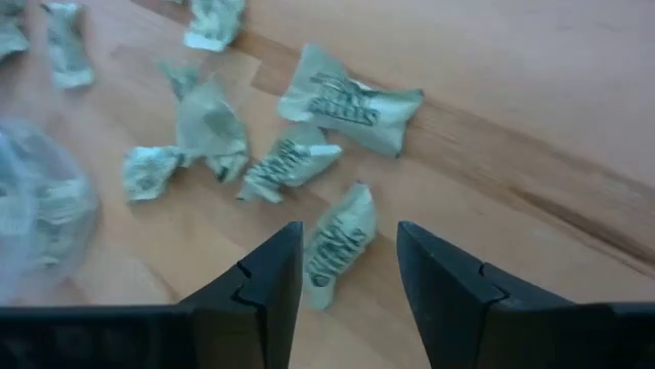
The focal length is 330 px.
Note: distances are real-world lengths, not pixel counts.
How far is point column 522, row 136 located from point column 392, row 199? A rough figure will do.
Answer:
It's about 5cm.
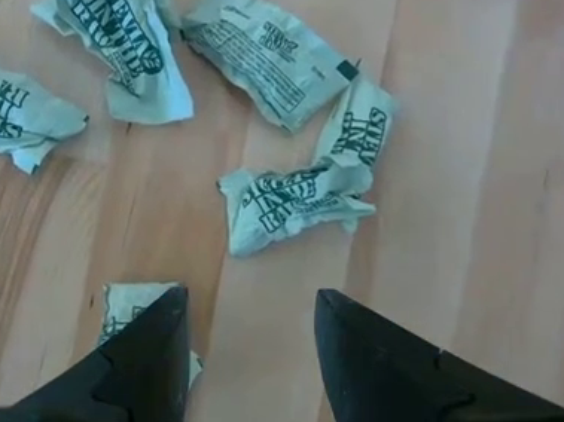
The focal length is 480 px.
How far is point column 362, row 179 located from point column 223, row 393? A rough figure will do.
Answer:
It's about 9cm.
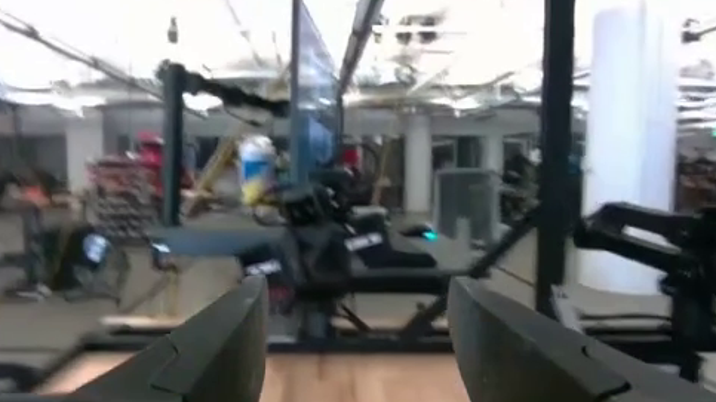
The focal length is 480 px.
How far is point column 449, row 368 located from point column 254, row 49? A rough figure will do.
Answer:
It's about 434cm.
